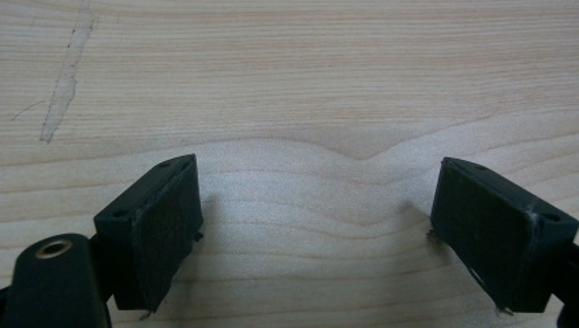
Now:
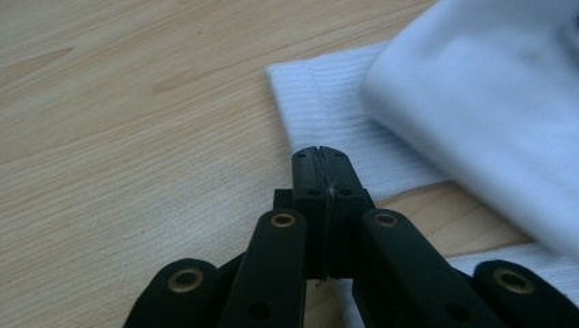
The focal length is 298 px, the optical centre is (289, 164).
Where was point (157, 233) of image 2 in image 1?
[459, 74]
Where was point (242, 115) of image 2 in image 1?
[532, 17]
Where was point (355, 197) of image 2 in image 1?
on the gripper
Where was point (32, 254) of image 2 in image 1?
[344, 56]
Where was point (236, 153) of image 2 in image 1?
[529, 42]
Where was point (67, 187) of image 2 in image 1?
[371, 21]
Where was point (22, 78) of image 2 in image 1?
out of view
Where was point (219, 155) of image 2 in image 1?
[512, 38]
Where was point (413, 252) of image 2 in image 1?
on the gripper
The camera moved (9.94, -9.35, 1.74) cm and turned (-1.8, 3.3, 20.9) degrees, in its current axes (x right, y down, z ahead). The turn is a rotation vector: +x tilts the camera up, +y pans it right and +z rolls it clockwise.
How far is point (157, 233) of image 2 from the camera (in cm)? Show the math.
In image 1: (459, 74)
Lens distortion: small
Without the rotation = (459, 74) rotated by (1.8, -3.3, -20.9) degrees = (396, 15)
Disparity in x = 396 - 157 = 239 px
Pixels from centre = 396 - 289 = 107 px
Depth = (focal length · move right - pixels from centre · move ahead) / disparity = (298 · 9.94 - 107 · 1.74) / 239 = (2962.12 - 186.18) / 239 = 2775.94 / 239 = 11.6 cm
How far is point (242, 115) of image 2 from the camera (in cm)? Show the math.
In image 1: (532, 17)
Lens distortion: small
Without the rotation = (532, 17) rotated by (1.8, -3.3, -20.9) degrees = (442, -62)
Disparity in x = 442 - 242 = 200 px
Pixels from centre = 442 - 289 = 153 px
Depth = (focal length · move right - pixels from centre · move ahead) / disparity = (298 · 9.94 - 153 · 1.74) / 200 = (2962.12 - 266.22) / 200 = 2695.9 / 200 = 13.5 cm
